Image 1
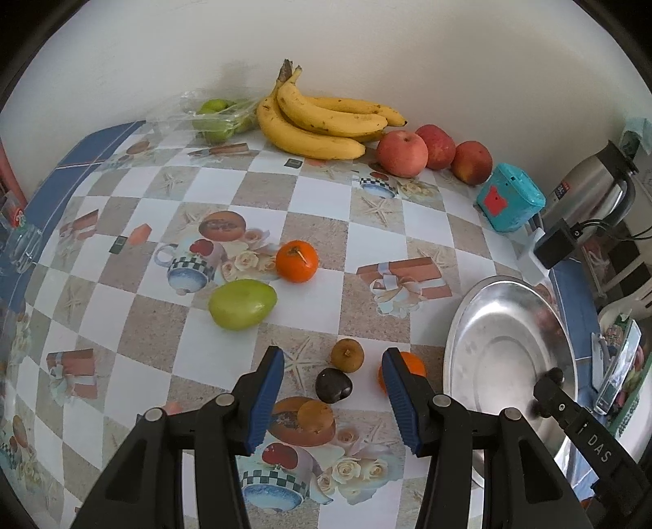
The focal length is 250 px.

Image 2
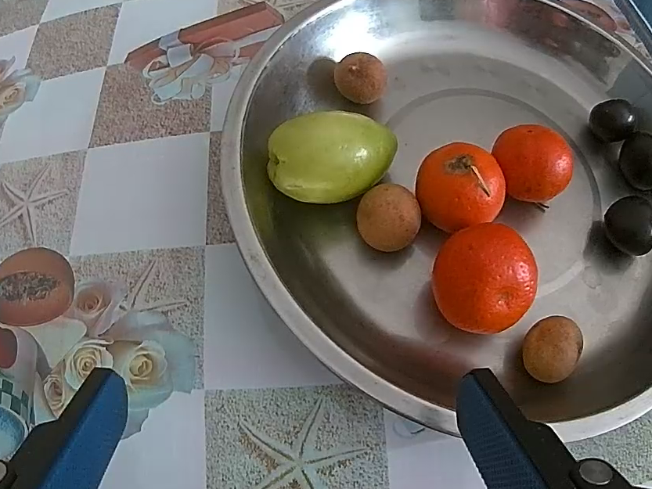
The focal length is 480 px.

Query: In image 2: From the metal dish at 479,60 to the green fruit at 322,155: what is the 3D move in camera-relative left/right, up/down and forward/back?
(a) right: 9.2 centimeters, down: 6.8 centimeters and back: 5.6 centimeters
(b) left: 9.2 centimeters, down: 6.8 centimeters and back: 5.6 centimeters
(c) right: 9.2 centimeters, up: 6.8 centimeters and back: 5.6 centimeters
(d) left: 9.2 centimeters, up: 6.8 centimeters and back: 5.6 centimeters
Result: b
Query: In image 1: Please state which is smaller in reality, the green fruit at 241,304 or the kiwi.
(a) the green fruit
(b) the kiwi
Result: b
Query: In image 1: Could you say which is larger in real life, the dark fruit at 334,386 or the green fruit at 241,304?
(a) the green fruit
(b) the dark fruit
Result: a
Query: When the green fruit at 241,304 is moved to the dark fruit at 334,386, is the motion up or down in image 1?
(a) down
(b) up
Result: a
